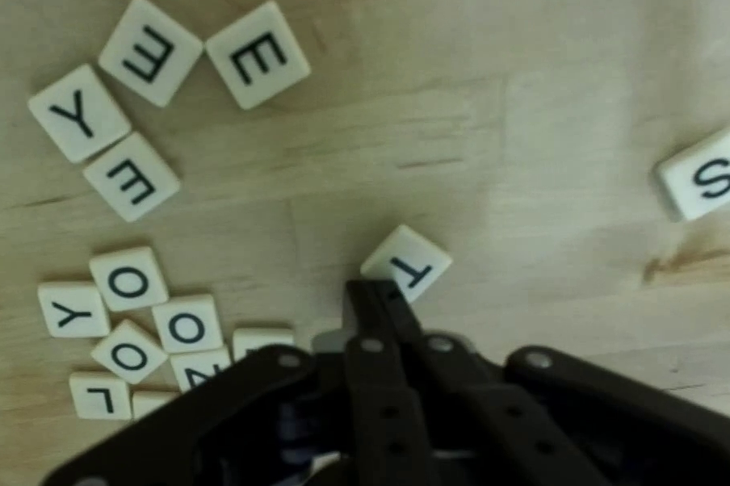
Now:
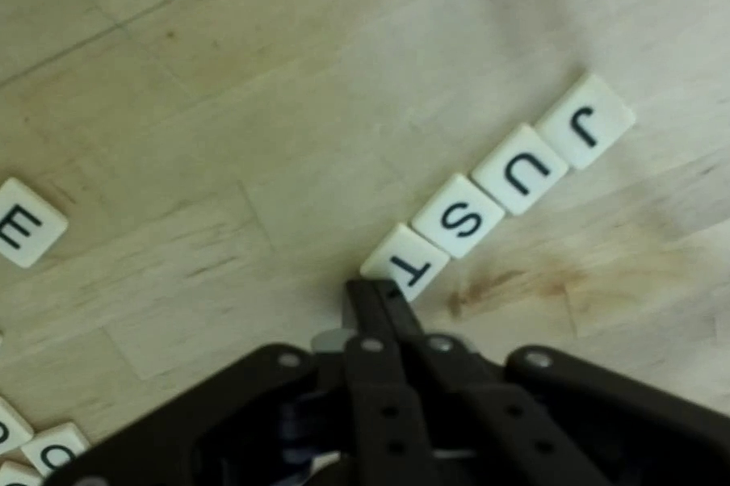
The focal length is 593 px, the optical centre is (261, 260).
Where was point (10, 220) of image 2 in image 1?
[253, 49]
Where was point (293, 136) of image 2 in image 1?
[584, 38]
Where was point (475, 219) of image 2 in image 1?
[728, 181]
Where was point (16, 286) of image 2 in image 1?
[218, 129]
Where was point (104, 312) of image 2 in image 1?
[298, 183]
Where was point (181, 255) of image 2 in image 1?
[405, 141]
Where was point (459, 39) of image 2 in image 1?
out of view
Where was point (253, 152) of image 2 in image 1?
[534, 45]
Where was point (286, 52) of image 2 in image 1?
out of view
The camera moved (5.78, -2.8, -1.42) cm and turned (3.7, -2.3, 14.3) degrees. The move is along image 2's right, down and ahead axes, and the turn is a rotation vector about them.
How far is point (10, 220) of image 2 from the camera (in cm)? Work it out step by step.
Match in image 1: (253, 49)
Lens distortion: small
With the camera's turn undone = (253, 49) rotated by (-3.7, 2.3, -14.3) degrees = (230, 96)
Parallax in x = 230 - 10 = 220 px
Pixels from centre = 230 - 261 = -31 px
Depth = (focal length · move right - pixels from centre · move ahead) / parallax = (593 · 5.78 - (-31) · (-1.42)) / 220 = (3427.54 - 44.02) / 220 = 3383.52 / 220 = 15.4 cm
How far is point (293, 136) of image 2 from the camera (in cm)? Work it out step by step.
Match in image 1: (584, 38)
Lens distortion: small
With the camera's turn undone = (584, 38) rotated by (-3.7, 2.3, -14.3) degrees = (546, 2)
Parallax in x = 546 - 293 = 253 px
Pixels from centre = 546 - 261 = 285 px
Depth = (focal length · move right - pixels from centre · move ahead) / parallax = (593 · 5.78 - 285 · (-1.42)) / 253 = (3427.54 - (-404.7)) / 253 = 3832.24 / 253 = 15.1 cm
